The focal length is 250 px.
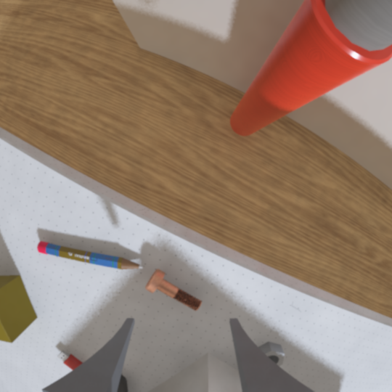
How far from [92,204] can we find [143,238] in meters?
0.049

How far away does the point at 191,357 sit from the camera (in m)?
0.201

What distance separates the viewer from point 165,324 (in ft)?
0.643

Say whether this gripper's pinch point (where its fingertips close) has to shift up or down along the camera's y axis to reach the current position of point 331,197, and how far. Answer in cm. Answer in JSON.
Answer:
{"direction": "up", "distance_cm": 7.7}

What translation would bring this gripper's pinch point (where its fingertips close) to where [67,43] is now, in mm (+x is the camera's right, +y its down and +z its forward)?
(-467, -652, 571)

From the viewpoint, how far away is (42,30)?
2.332 feet

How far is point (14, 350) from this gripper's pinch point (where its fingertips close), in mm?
256

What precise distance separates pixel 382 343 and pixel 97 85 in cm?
95.1

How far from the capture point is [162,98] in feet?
2.450

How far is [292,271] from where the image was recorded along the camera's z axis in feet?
2.672

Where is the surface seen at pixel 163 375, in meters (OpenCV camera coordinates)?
(-0.033, 0.182, 0.206)

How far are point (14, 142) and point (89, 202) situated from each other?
10.0 centimetres

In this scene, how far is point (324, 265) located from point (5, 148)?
951 mm

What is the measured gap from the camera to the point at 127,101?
2.461 feet

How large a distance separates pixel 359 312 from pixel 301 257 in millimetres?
655

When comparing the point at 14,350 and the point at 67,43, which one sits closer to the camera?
the point at 14,350

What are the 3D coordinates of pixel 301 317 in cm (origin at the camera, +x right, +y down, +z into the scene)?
(9.6, 10.9, 19.3)

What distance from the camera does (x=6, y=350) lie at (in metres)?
0.214

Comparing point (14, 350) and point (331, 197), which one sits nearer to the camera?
point (14, 350)

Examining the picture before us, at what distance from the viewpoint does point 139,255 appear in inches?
7.39

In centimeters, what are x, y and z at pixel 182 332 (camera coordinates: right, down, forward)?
(-1.1, 12.0, 19.7)

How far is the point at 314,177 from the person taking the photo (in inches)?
30.24

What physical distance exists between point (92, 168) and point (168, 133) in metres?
0.282
